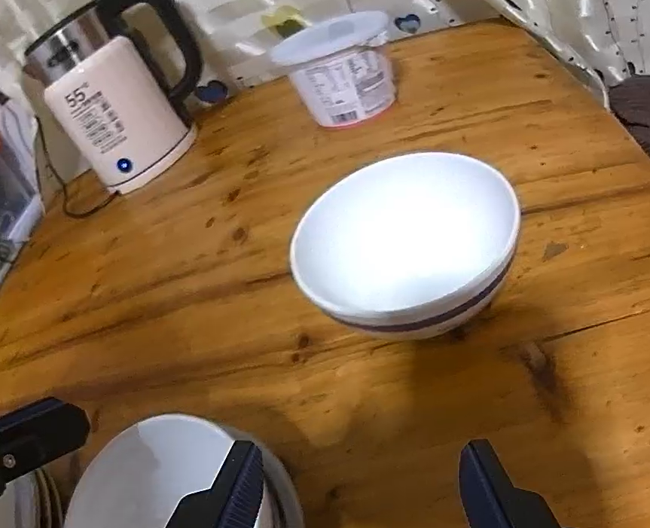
Q1. Answer this for the image: the point at [60, 62] closer to the camera than the point at [240, 404]?
A1. nope

Q2. Which is the more distant of the point at [570, 325] and the point at [524, 480]?
A2. the point at [570, 325]

Q3. Is the point at [492, 403] at a shallower depth than the point at [214, 497]?
A3. nope

Q4. Please verify whether the lens is less than 600 millimetres from the point at [319, 41].
A4. yep

